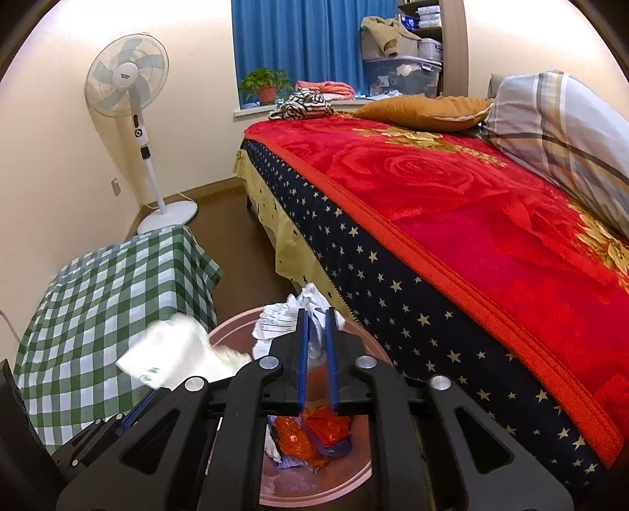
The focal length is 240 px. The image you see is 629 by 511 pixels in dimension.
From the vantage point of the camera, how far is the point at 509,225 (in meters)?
0.189

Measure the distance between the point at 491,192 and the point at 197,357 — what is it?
0.394 meters

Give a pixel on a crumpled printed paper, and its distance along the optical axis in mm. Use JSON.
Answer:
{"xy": [287, 318], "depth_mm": 152}

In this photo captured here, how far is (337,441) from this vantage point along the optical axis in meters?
0.305

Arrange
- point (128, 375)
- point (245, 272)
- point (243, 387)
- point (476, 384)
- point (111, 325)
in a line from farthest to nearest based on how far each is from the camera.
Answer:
point (245, 272)
point (111, 325)
point (128, 375)
point (476, 384)
point (243, 387)

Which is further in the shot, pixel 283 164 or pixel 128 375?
pixel 283 164

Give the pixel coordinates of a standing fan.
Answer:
[130, 79]

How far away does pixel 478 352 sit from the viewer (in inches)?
5.07

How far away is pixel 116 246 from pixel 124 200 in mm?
901

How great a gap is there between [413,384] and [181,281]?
0.390 m

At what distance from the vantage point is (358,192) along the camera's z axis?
0.277m

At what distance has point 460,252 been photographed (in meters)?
0.178

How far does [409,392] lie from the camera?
6.6 cm

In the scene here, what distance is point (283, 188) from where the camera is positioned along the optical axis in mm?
448

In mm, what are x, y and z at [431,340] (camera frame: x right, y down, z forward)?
(95, 67, 171)

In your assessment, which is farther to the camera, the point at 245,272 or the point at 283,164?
the point at 245,272

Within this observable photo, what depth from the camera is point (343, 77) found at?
181.1 cm

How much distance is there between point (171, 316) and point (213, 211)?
1119 millimetres

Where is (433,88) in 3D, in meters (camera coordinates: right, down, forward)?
(1.094, -1.559, 1.602)
